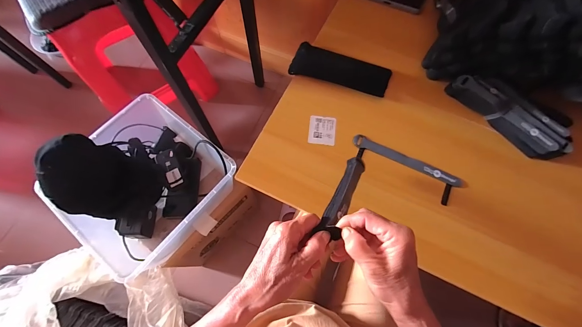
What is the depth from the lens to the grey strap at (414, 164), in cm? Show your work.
Edges: (353, 138), (463, 183)
Actual size across the line of sight ≈ 21.6 cm
Size in pixels = √((463 - 353)² + (183 - 138)²) = 119 px
Focal length ≈ 260 px
Distance from the camera = focal length · actual size / size in pixels = 260 · 21.6 / 119 = 47.2 cm
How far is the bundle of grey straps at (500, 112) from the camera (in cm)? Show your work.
Edges: (448, 84), (572, 150)
Actual size across the line of sight ≈ 26.2 cm
Size in pixels = √((572 - 448)² + (150 - 84)²) = 140 px
Distance from the camera = focal length · actual size / size in pixels = 260 · 26.2 / 140 = 48.7 cm
